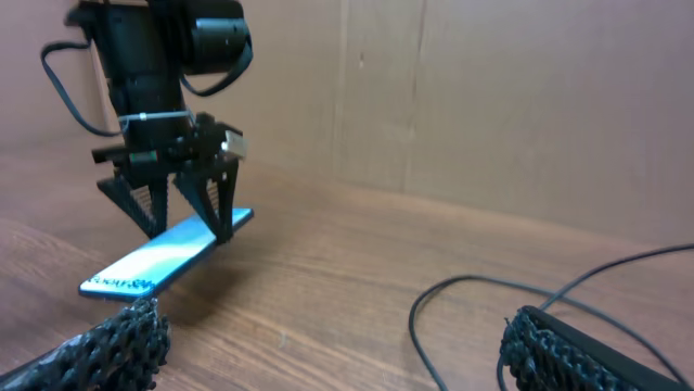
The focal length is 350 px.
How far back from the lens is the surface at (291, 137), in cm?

Approximately 71.8 cm.

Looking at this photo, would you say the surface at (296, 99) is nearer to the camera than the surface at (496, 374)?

nope

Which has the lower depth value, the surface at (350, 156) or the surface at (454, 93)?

The surface at (454, 93).

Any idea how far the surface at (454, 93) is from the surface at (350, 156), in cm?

It's about 21.9 cm.

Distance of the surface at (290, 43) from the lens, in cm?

65.5 cm from the camera.

